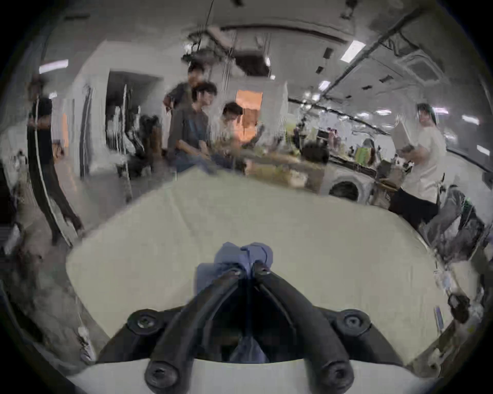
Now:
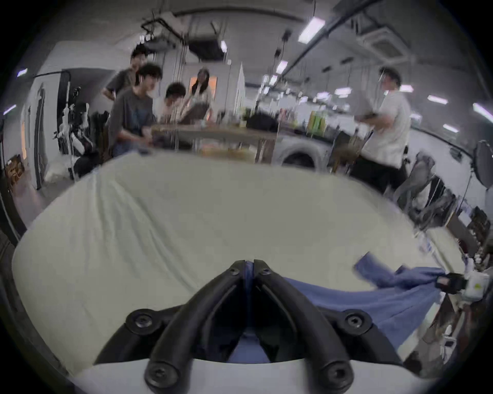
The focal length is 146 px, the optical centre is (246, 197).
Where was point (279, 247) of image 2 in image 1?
[334, 274]
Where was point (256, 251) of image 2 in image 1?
[321, 276]
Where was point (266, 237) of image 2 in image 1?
[326, 265]
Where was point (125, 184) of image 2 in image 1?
[204, 206]
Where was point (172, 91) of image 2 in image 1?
[229, 110]
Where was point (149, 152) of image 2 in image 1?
[214, 171]
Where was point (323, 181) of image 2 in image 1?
[365, 214]
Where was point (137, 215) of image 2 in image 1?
[228, 241]
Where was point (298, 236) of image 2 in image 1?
[346, 266]
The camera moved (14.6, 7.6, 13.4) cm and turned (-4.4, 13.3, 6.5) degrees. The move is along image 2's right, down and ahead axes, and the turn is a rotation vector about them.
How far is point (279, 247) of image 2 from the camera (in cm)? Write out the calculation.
In image 1: (334, 274)
Lens distortion: too large to triangulate
Depth ≈ 34.9 cm
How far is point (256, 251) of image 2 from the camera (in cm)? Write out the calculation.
In image 1: (321, 276)
Lens distortion: too large to triangulate
Depth ≈ 32.6 cm
